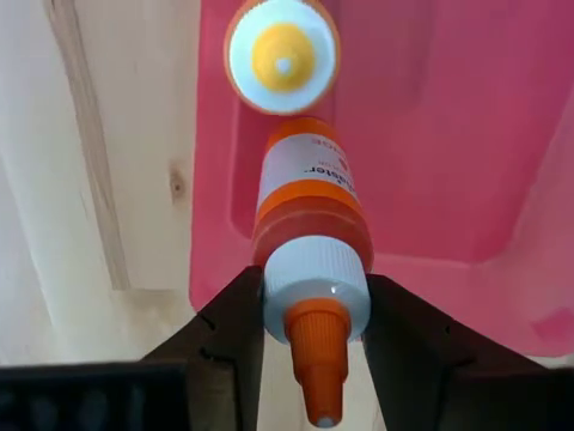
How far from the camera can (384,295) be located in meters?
0.088

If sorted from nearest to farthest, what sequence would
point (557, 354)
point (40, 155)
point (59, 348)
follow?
point (557, 354) → point (40, 155) → point (59, 348)

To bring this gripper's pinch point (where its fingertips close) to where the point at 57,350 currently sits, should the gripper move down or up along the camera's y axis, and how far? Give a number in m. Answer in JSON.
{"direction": "down", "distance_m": 0.071}

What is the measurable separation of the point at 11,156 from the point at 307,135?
164 millimetres

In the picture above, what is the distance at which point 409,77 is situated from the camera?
190mm

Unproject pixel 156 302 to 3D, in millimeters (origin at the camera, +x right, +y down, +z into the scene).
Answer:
(-83, 55, 242)

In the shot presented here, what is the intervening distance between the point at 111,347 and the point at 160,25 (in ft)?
0.664

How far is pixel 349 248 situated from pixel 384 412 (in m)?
0.038

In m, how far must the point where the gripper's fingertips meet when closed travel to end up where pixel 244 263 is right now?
0.127

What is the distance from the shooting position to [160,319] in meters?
0.247

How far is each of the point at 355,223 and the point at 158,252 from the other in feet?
0.509

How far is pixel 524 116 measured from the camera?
200 mm

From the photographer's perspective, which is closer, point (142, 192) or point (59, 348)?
point (142, 192)

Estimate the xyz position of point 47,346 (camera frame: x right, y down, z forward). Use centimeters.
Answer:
(-16.1, 8.8, 25.5)

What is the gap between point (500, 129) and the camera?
20.2 cm

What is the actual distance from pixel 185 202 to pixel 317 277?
0.143 m

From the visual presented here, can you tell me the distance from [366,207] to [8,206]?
0.200m

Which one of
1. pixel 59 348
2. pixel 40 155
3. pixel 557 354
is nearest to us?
pixel 557 354

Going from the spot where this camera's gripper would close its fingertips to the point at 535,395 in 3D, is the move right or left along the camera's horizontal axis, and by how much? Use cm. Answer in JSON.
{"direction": "right", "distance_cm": 2.0}

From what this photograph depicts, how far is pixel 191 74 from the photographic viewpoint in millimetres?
187

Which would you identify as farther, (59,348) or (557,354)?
(59,348)

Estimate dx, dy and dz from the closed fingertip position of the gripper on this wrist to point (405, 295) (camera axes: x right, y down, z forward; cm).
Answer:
(1.8, -0.2, -2.2)

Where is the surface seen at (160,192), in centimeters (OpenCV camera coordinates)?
(-6.9, -1.3, 21.1)

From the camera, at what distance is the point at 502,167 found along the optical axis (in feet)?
0.692

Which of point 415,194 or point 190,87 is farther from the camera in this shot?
point 415,194

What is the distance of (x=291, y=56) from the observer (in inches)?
3.71

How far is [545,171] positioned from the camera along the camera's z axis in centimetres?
21.3
